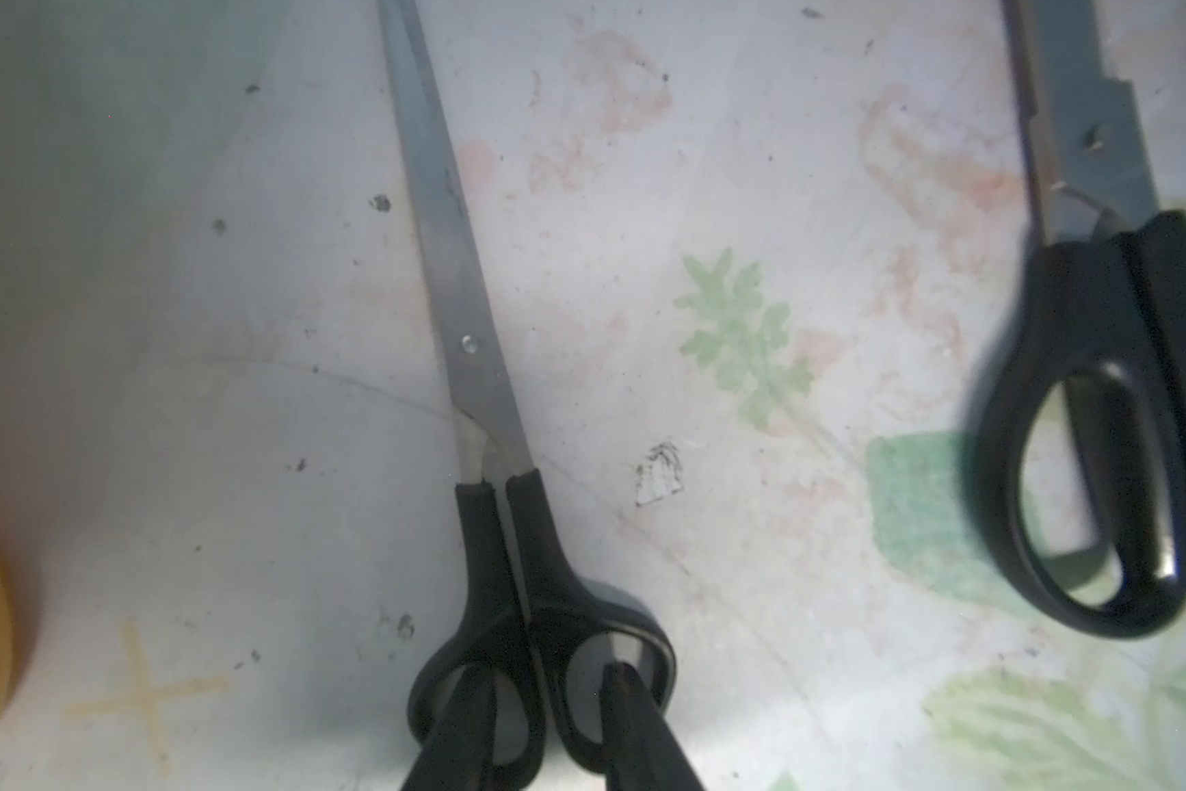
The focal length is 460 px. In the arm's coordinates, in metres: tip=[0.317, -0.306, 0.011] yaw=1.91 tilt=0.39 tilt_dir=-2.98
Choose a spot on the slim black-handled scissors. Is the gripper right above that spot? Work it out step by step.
Slim black-handled scissors: pixel (529, 624)
Where the gripper would land: (551, 661)
Offset right in the picture ≈ -0.005 m
Offset up in the picture ≈ 0.011 m
Picture right, in the arm's axes = (cos(yaw), sin(yaw)) = (cos(1.91), sin(1.91)) = (-0.333, 0.943)
Picture up, in the arm's axes = (-sin(yaw), cos(yaw)) = (-0.943, -0.333)
Move = offset right · picture right + offset up · picture up = -0.005 · (-0.333, 0.943) + 0.011 · (-0.943, -0.333) = (-0.009, -0.008) m
New position = tip + move = (0.317, -0.306) + (-0.009, -0.008) = (0.308, -0.314) m
Length of the move = √((-0.009)² + (-0.008)²) = 0.012 m
Lined up (within 0.02 m)? 0.012 < 0.02, so yes
